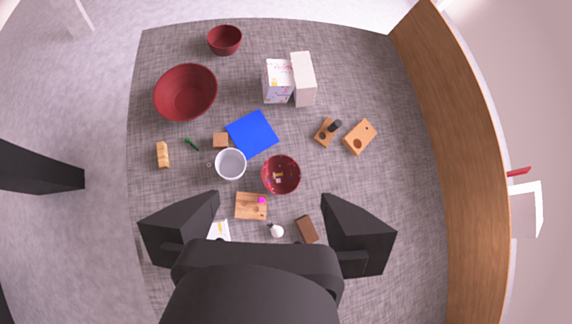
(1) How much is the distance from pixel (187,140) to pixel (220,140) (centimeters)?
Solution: About 9.1cm
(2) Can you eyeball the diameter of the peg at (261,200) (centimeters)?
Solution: About 1.3cm
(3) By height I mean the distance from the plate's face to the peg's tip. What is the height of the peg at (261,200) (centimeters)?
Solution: About 3.6cm
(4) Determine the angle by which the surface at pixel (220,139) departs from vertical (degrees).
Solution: About 90 degrees
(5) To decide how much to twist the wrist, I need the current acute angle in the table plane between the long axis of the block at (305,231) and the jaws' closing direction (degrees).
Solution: About 64 degrees
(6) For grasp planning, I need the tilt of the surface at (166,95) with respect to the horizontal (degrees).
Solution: About 50 degrees
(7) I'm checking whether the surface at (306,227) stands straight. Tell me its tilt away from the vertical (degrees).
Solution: About 90 degrees
